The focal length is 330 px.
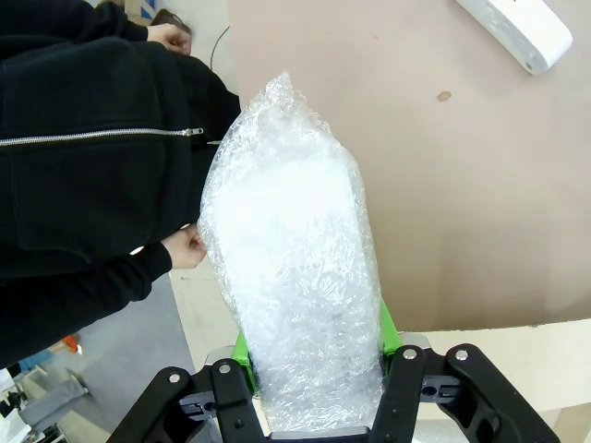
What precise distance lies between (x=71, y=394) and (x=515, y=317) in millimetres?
3688

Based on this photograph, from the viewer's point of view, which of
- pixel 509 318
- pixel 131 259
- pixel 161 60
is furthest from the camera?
pixel 131 259

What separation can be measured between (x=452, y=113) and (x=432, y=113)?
23 mm

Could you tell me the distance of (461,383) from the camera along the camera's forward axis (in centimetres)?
8.9

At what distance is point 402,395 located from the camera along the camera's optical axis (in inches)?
3.24

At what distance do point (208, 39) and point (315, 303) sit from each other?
156.3 centimetres

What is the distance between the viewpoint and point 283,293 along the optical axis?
0.105 meters

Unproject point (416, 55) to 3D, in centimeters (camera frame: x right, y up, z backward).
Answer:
(13.1, 18.3, -31.4)

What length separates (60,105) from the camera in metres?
0.278

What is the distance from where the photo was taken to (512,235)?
1.059ft

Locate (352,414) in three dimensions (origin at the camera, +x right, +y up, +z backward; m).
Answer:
(0.023, -0.075, -0.116)

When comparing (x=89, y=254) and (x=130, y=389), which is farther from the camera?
(x=130, y=389)

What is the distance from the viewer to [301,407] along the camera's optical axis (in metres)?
0.115

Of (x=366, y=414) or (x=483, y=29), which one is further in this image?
(x=483, y=29)

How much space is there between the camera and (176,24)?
4.458 feet

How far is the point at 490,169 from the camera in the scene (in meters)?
0.316

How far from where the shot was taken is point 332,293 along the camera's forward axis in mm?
105

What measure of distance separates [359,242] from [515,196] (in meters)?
0.309

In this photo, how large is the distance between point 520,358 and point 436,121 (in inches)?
10.11

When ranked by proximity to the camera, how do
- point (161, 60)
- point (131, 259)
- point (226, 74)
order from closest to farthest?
point (161, 60), point (131, 259), point (226, 74)

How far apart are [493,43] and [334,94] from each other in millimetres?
194

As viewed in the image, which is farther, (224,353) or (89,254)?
(89,254)

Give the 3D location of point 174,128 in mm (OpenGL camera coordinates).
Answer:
(-164, 131, -424)
